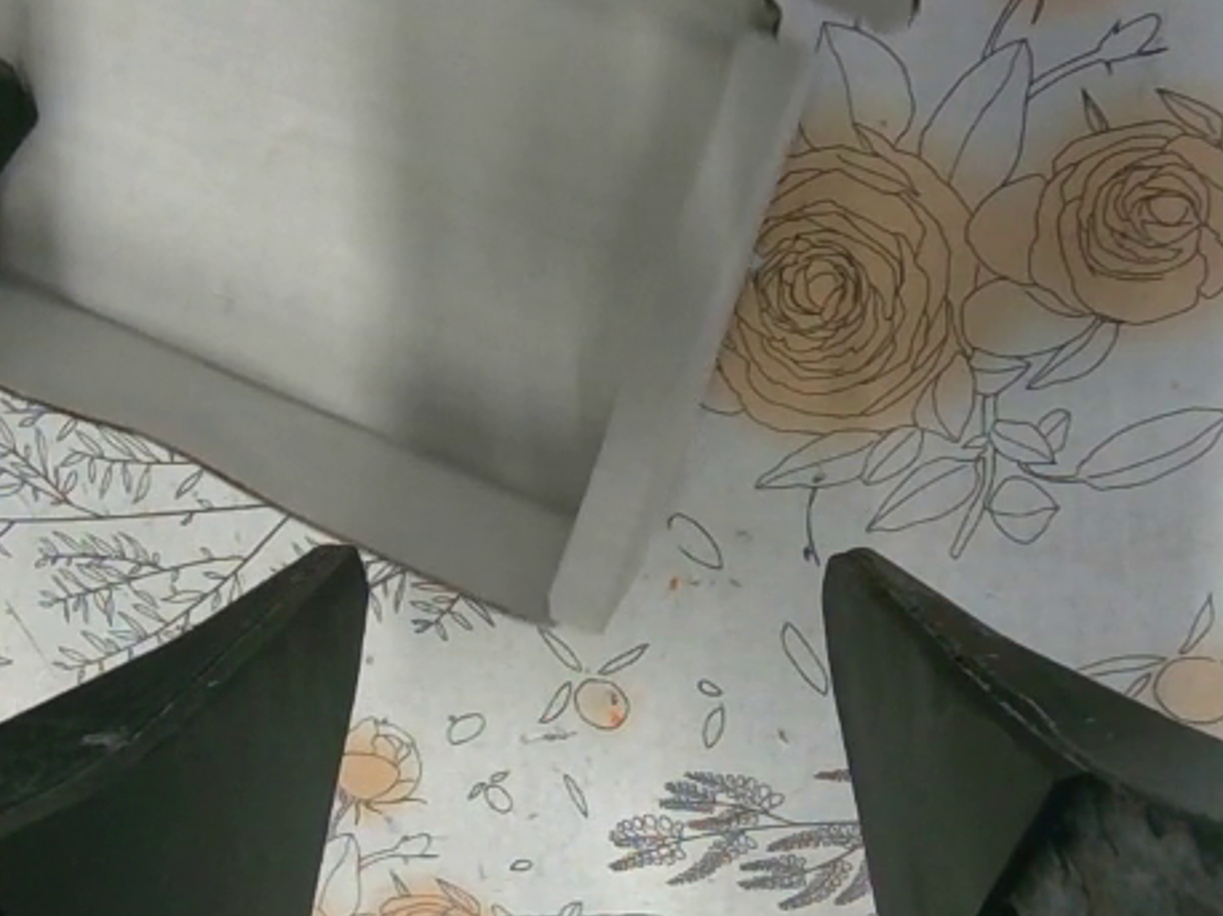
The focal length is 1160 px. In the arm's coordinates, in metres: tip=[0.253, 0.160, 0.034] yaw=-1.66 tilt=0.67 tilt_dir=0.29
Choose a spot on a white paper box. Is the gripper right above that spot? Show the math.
White paper box: pixel (385, 28)
Going straight down, the gripper lands at: (616, 547)
Gap right in the picture ≈ -0.037 m
Gap up in the picture ≈ 0.070 m
Picture right, in the arm's axes = (cos(yaw), sin(yaw)) = (cos(-1.66), sin(-1.66)) = (-0.089, -0.996)
Picture up, in the arm's axes = (-sin(yaw), cos(yaw)) = (0.996, -0.089)
Move = gap right · picture right + gap up · picture up = -0.037 · (-0.089, -0.996) + 0.070 · (0.996, -0.089) = (0.073, 0.031) m
Goal = tip + move = (0.253, 0.160) + (0.073, 0.031) = (0.326, 0.191) m
Length of the move = √(0.073² + 0.031²) = 0.079 m
Lined up (within 0.02 m)? 0.079 ≥ 0.02, so no
